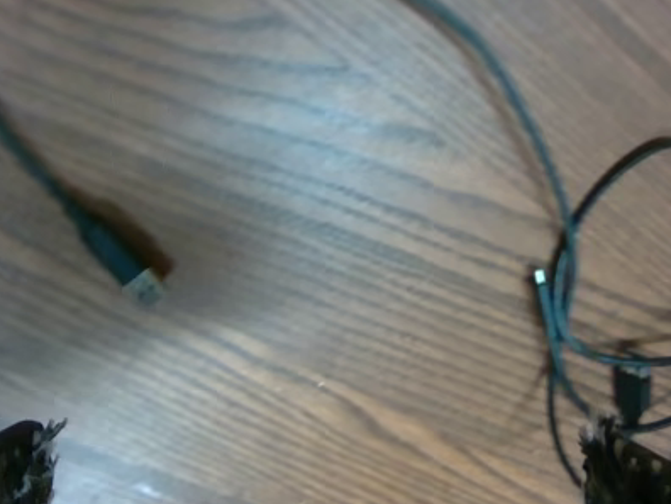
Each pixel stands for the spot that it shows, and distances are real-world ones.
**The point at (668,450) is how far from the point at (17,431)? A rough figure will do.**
Roughly 0.36m

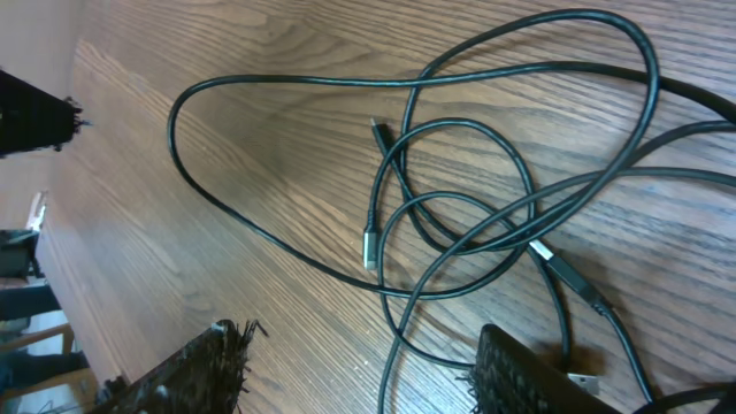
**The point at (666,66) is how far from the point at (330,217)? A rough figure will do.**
Roughly 0.22m

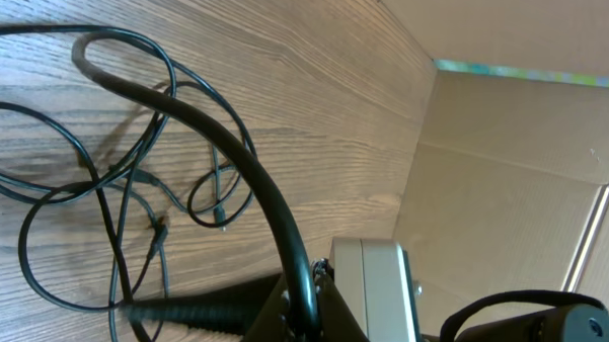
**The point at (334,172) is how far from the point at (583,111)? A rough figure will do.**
Roughly 0.61m

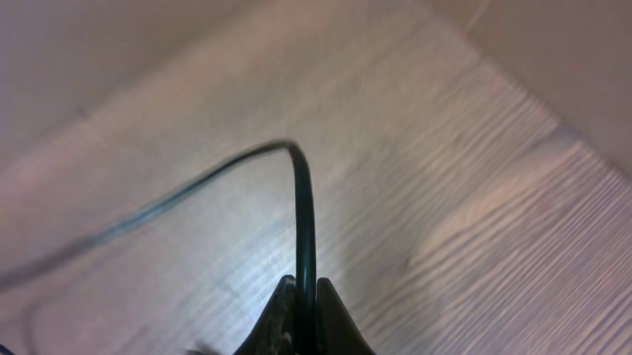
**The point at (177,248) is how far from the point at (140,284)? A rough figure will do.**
Roughly 0.05m

